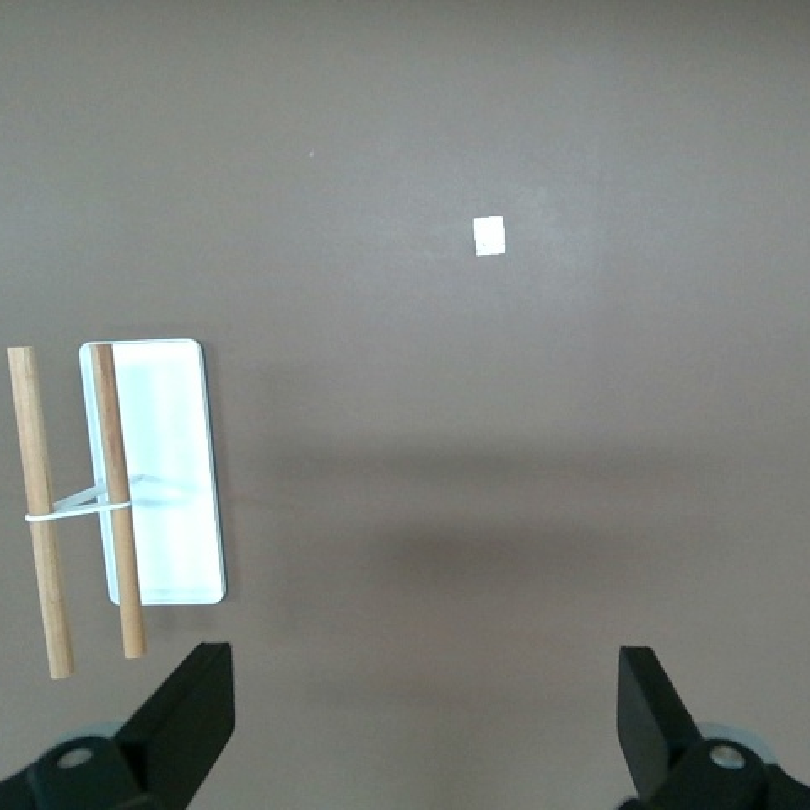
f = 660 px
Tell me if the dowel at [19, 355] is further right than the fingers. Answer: no
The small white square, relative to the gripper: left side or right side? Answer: right
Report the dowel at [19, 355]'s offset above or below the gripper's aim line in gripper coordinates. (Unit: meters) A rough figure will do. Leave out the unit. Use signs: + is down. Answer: -0.08
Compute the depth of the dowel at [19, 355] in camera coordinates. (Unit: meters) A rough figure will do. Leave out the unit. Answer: 0.44
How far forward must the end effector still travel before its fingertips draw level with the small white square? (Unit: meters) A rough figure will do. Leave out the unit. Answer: 0.40
